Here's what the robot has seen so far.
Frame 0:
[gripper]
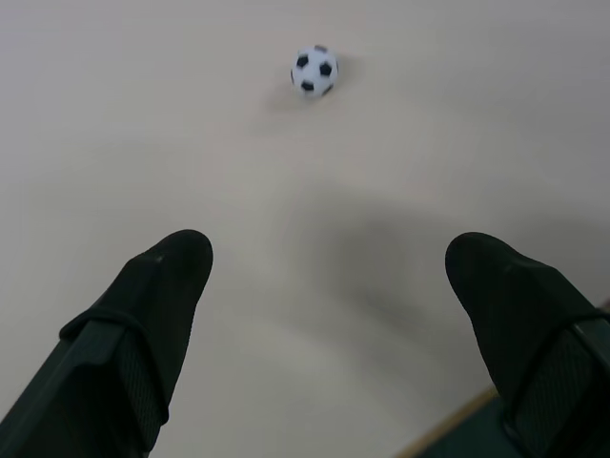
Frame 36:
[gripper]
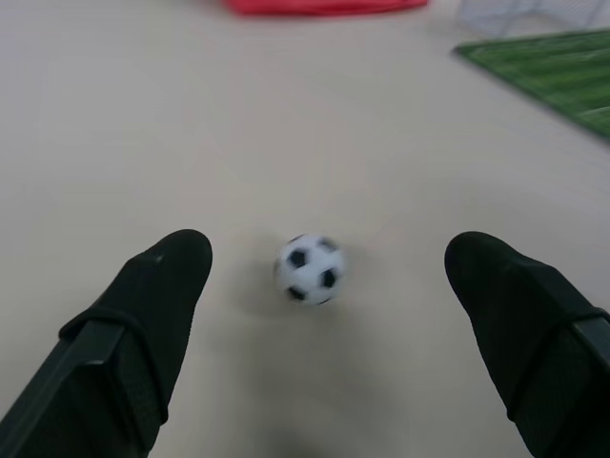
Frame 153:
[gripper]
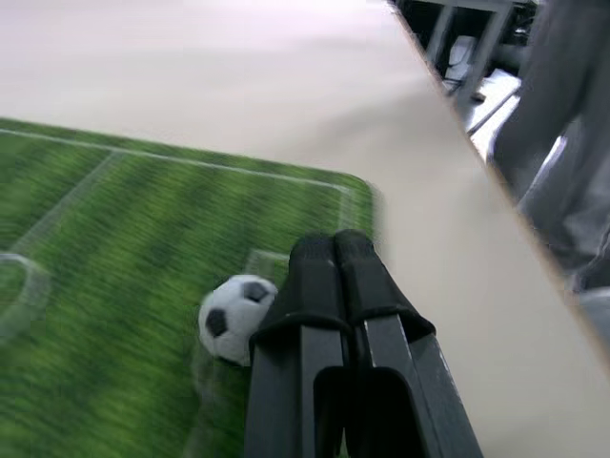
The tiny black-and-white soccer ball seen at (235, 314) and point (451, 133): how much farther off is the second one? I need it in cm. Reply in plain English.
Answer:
by 14.2 centimetres
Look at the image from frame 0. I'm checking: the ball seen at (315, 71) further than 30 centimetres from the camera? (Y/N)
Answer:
N
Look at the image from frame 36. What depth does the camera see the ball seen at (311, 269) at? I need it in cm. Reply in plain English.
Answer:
11.7 centimetres.
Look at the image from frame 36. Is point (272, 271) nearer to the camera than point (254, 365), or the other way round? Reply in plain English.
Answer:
Point (254, 365) is closest.
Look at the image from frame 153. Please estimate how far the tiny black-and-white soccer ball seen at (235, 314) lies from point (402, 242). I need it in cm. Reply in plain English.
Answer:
7.9 centimetres
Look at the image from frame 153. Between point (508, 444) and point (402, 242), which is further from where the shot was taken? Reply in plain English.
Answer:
Point (402, 242) is farther.
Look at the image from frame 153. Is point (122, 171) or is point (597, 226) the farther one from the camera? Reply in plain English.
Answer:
I think point (597, 226).
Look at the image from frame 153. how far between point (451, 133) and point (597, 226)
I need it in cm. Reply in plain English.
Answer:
About 83.1 centimetres apart.
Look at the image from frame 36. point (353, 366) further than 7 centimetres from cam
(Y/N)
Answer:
Y
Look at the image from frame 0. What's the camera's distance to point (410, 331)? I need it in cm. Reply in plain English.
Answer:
11.4 centimetres.
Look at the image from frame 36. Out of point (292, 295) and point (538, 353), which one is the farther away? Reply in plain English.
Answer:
It would be point (292, 295).
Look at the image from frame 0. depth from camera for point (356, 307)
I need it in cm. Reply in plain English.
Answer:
Approximately 12.4 centimetres.
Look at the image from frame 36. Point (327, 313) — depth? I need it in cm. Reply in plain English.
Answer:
Looks like 11.9 centimetres.
